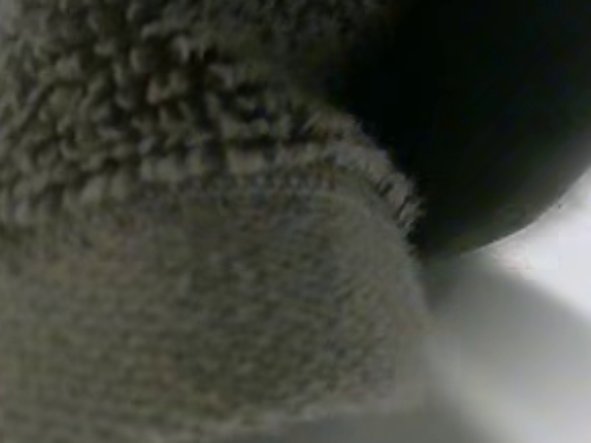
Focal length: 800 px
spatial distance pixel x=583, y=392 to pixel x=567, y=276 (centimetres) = 3.8
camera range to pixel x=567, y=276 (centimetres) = 24.1
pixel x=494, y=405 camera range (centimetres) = 21.5
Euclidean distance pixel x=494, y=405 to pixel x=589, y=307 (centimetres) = 4.3
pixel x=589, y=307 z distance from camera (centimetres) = 23.4
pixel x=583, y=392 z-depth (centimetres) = 21.6
